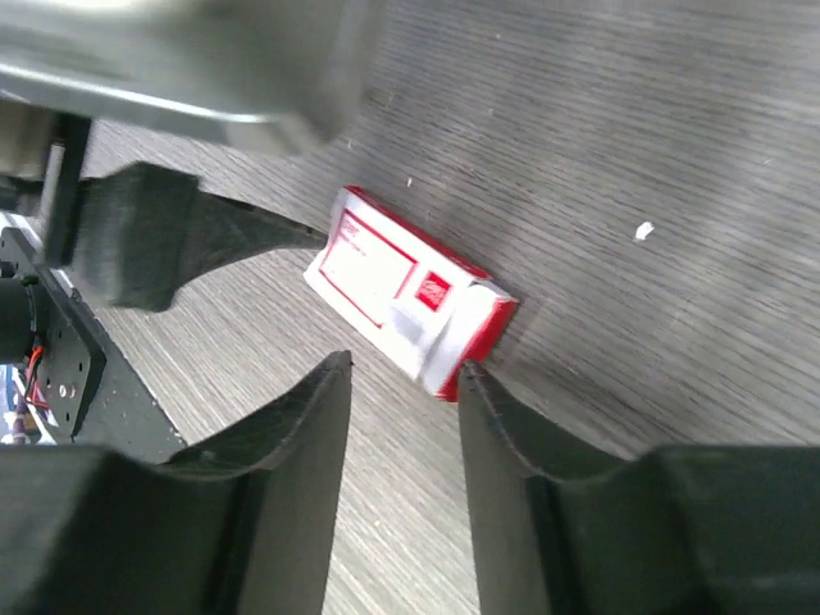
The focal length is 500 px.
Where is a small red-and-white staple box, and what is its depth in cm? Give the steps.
Pixel: (426, 306)
Endpoints: (369, 340), (436, 241)
Span in pixels = sqrt((436 - 369)^2 + (340 - 241)^2) = 120 px
True span: about 4.0 cm
Distance from the camera = focal length * true span / span in pixels = 500 * 4.0 / 120 = 16.7 cm
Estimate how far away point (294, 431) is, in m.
0.088
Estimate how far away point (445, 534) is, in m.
0.167
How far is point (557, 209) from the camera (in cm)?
14.6
